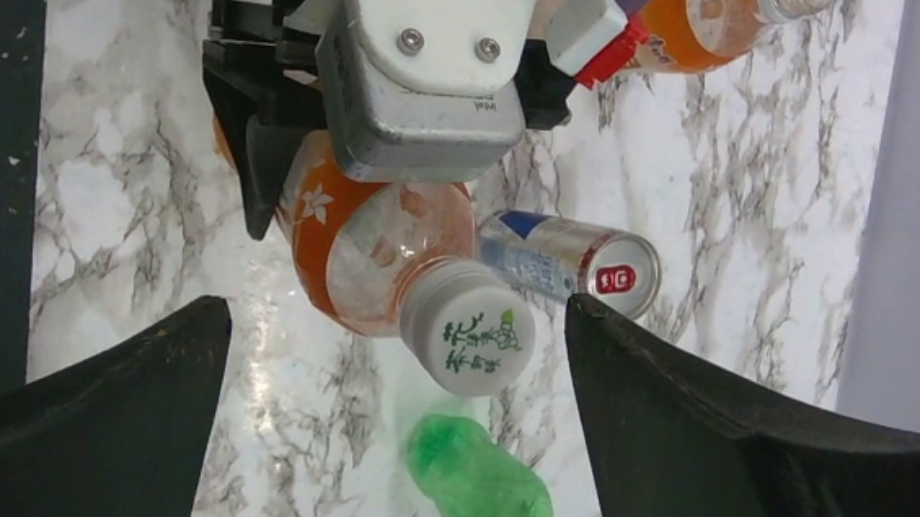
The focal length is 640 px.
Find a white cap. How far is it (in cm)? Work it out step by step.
Location: (465, 323)
Edges: (417, 278), (516, 376)
Apparent span = √((516 − 417)² + (376 − 278)²) = 139 px
Actual span ≈ 3.5 cm
Depth = focal length × actual span ÷ apparent span = 640 × 3.5 ÷ 139 = 16.1 cm
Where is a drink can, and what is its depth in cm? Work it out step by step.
Location: (552, 255)
Edges: (559, 300), (577, 222)
Apparent span = √((577 − 559)² + (300 − 222)²) = 80 px
Actual span ≈ 4.6 cm
Depth = focal length × actual span ÷ apparent span = 640 × 4.6 ÷ 80 = 36.8 cm
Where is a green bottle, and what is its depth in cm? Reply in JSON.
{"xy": [490, 498], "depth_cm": 37.4}
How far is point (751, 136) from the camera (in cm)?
55.0
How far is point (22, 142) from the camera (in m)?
0.360
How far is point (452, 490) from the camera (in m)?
0.392
